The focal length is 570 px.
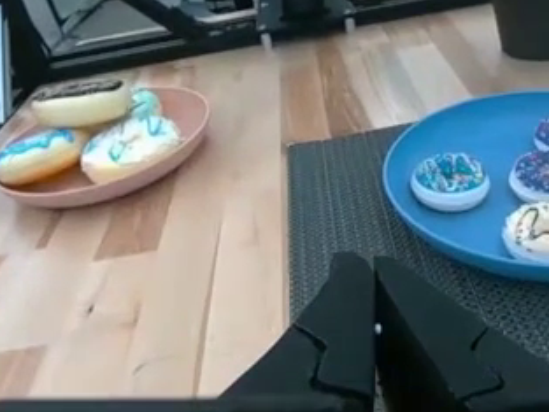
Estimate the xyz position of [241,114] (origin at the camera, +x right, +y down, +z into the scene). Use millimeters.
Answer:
(-31, -88, 550)

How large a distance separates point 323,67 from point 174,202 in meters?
0.263

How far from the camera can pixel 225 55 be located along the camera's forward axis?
71.0 cm

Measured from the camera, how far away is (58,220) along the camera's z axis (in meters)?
0.455

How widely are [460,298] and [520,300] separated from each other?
3.0 cm

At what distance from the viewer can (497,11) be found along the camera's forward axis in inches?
21.17

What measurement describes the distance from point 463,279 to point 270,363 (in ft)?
0.879

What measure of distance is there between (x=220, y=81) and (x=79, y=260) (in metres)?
0.301

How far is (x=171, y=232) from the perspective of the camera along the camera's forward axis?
41.0 cm

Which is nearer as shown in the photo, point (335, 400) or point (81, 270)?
point (335, 400)

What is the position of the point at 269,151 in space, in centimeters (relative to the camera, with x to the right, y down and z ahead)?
(-0.3, -4.5, 47.8)

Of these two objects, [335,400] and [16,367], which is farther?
[16,367]

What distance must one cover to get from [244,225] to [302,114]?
166mm

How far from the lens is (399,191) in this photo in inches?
14.28

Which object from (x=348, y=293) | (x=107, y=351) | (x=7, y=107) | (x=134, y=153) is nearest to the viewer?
(x=348, y=293)

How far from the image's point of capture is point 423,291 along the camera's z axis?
0.285 feet

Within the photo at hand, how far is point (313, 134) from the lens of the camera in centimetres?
49.1

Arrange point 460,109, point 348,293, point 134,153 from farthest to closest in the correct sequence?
1. point 134,153
2. point 460,109
3. point 348,293

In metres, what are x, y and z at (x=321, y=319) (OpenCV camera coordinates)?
(0.007, 0.015, 0.078)

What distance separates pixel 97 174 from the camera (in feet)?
1.487

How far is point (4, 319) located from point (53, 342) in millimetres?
48

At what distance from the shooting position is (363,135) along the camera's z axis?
466mm

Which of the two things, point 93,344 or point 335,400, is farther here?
point 93,344
